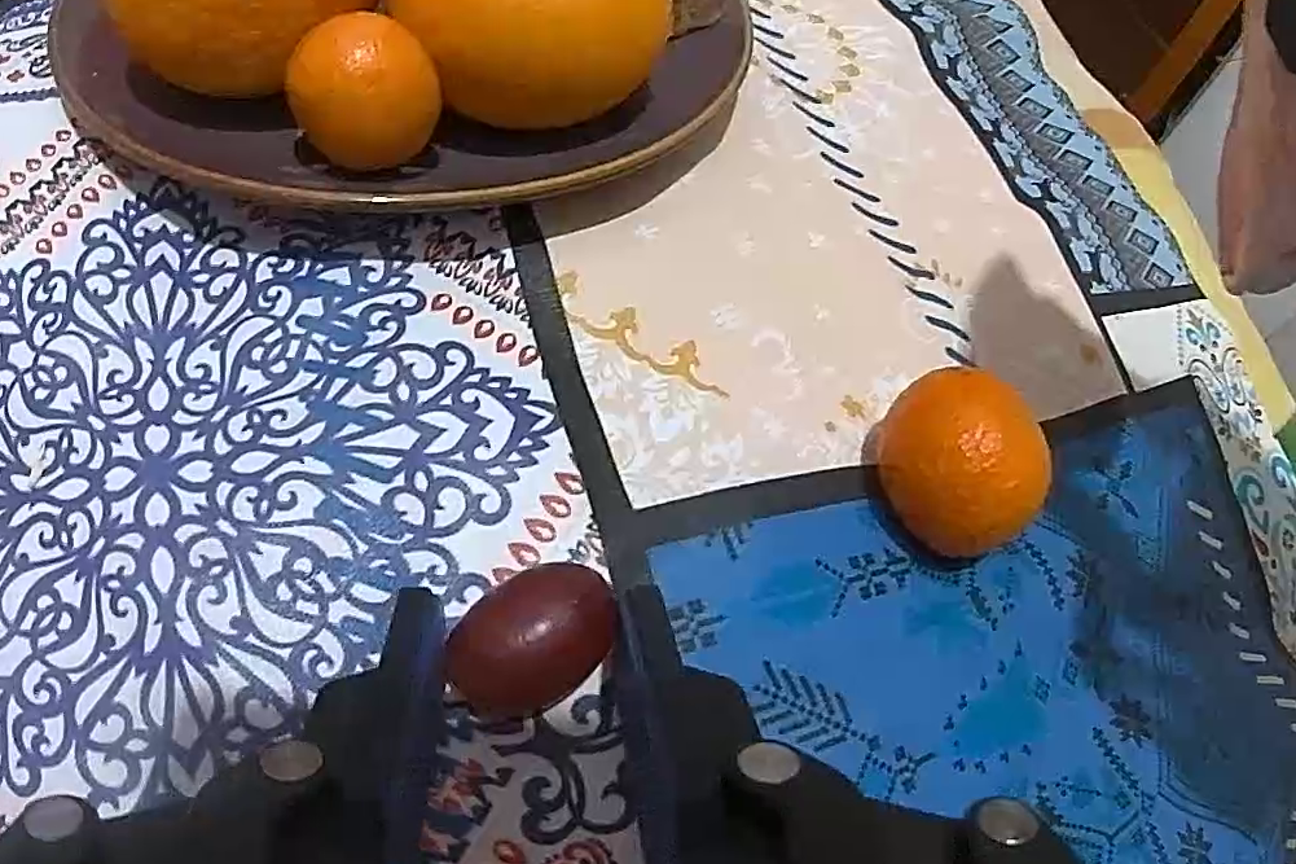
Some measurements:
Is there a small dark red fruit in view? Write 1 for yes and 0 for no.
1
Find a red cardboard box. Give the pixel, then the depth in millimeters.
I don't see a red cardboard box.
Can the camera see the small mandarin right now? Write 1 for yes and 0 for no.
1
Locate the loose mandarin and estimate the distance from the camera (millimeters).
(962,459), 131 mm
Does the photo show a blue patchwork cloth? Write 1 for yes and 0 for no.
1
